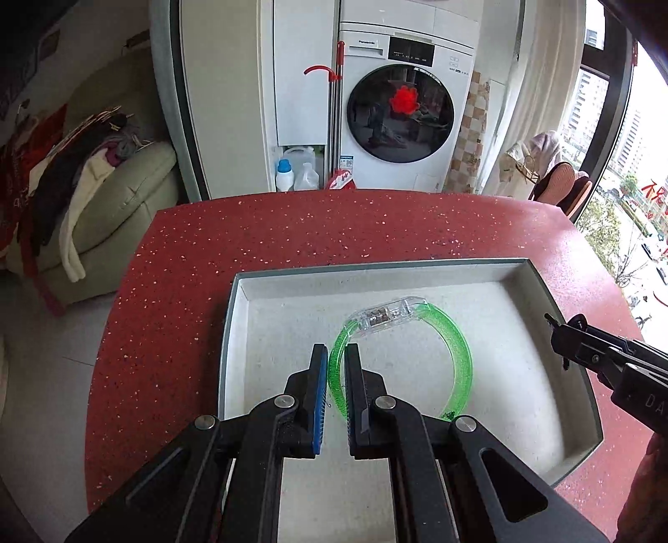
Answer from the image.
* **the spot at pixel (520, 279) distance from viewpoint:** 0.23 meters
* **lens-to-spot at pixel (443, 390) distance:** 0.17 meters
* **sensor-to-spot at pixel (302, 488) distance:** 0.13 meters
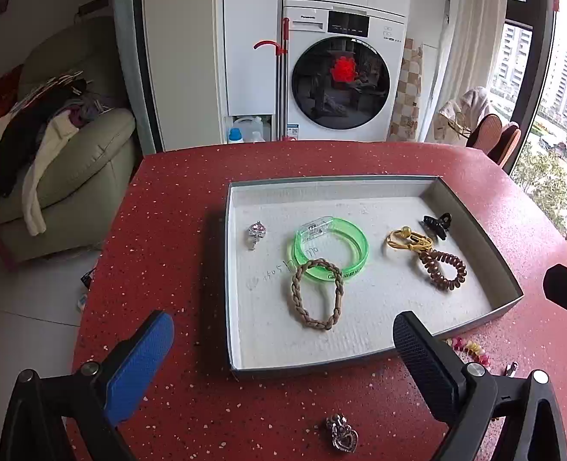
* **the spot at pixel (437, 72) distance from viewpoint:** 1.18 meters
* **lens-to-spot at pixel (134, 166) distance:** 0.98 meters
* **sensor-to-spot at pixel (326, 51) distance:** 1.00 meters
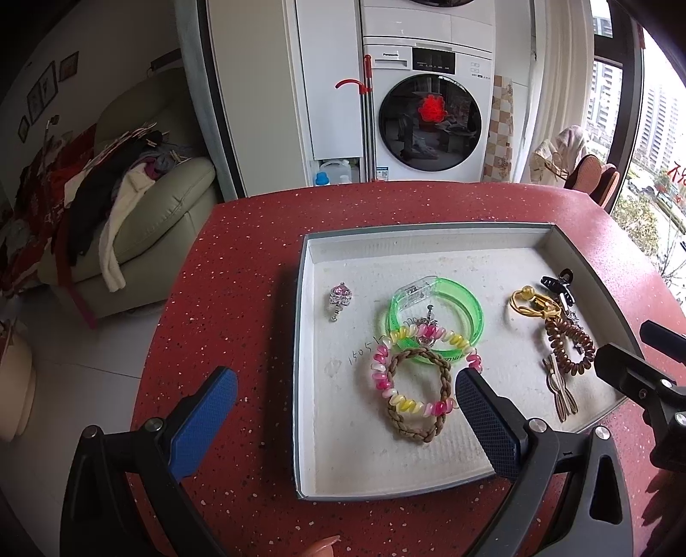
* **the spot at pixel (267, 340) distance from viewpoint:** 0.21 meters
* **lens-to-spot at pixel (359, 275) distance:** 0.24 meters
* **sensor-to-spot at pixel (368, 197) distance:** 0.35 meters
